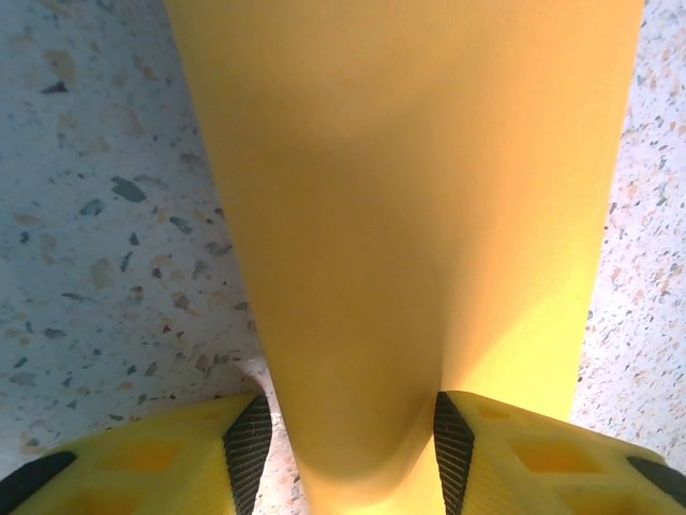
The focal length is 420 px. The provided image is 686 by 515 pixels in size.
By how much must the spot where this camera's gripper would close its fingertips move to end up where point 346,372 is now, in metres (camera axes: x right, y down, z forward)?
(0.000, -0.009, 0.000)

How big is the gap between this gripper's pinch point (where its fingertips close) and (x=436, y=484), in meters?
0.048

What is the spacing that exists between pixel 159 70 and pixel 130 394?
0.058 m

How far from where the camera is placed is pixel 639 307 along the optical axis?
0.425 feet

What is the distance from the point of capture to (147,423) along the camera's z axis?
0.072 meters

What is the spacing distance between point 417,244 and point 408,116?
26mm

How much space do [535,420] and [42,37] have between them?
0.094 metres

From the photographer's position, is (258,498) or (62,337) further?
(258,498)

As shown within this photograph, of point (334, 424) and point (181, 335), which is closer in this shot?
point (181, 335)

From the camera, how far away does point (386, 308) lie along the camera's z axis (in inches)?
3.54

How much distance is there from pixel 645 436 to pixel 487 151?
0.159 metres

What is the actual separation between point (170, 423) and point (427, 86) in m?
0.075

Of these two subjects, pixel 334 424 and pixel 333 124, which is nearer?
pixel 333 124

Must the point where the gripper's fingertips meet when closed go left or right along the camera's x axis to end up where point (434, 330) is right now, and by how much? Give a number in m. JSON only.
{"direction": "right", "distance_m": 0.020}

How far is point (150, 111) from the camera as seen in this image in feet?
0.201

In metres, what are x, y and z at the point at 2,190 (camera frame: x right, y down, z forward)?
(-0.048, -0.009, 0.058)

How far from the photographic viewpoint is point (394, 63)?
71 millimetres

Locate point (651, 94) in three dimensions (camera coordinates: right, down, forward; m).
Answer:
(0.071, -0.037, 0.095)

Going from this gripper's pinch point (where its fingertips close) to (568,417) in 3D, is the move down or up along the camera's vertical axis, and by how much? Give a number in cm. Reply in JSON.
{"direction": "down", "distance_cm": 2.0}

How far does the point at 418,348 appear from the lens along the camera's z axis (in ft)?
0.320

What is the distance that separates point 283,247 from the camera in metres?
0.077

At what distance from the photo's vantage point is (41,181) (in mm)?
60

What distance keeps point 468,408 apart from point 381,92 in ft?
0.195

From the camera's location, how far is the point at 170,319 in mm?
75

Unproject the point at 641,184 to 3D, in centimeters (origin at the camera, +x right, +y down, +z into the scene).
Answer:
(7.7, -1.9, 10.6)
